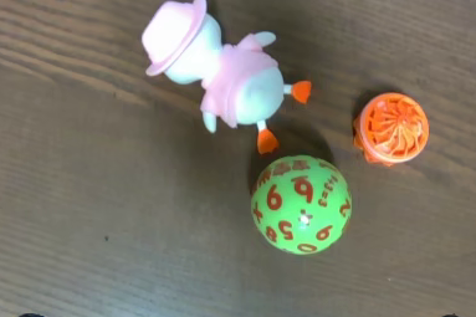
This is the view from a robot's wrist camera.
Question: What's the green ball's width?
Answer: ~6.3 centimetres.

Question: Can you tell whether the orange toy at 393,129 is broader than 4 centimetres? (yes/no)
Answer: Yes.

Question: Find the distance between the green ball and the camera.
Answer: ~24.3 centimetres.

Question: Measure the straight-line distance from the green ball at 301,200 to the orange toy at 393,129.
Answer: ~10.6 centimetres.

